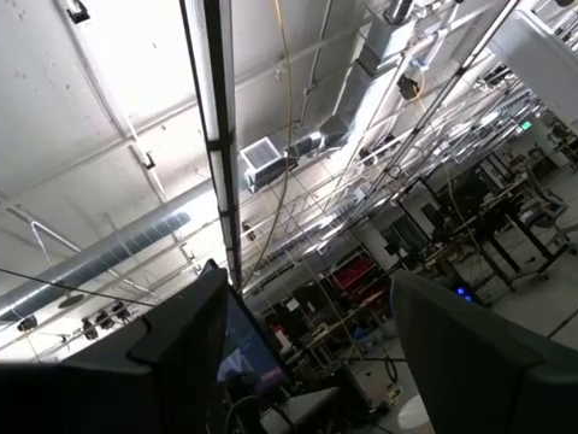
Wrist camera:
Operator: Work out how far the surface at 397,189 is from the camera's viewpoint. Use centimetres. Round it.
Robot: It's 575 centimetres away.
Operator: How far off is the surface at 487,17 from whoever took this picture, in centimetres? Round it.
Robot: About 436 centimetres.
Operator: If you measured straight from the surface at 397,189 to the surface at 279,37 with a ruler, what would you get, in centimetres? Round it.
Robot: 331 centimetres
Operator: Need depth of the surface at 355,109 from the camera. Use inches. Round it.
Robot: Close to 173 inches.
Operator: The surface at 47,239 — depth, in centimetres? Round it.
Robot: It's roughly 337 centimetres from the lens.
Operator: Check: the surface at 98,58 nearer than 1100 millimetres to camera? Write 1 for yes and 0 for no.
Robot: 0
